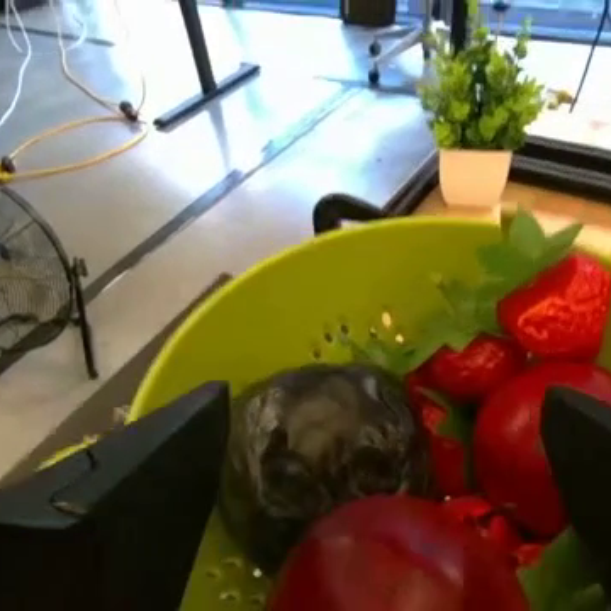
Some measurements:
need to line up on the round dark fruit located at (319, 443), how much each way
Use a full sentence. Relative to where the gripper currently aims, the round dark fruit located at (319, 443) lies 1.3 cm left and 1.4 cm down.
What's the forward offset of the round dark fruit located at (319, 443) from the fingertips along the tool axis? Use a full sentence. Measured along the approach axis, the fingertips are short of the round dark fruit located at (319, 443) by 0.8 cm.
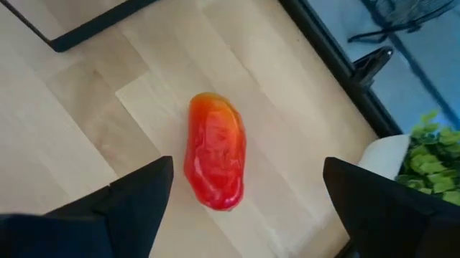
What's the forward offset of the red oblong fruit from the fingertips along the tool axis? Use a full sentence. Measured along the approach axis, the fingertips are short of the red oblong fruit by 9.9 cm.
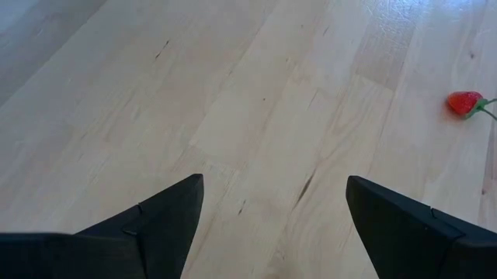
What's the forward offset of the small red strawberry located at (465, 101) from the fingertips along the tool axis? Use a full sentence. Measured along the approach axis, the fingertips are short of the small red strawberry located at (465, 101) by 12.6 cm.
